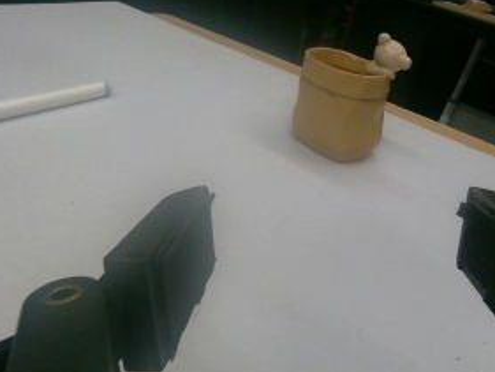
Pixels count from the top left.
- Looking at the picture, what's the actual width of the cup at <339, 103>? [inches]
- Looks like 2.9 in.
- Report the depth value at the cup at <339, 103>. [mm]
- The depth is 313 mm.
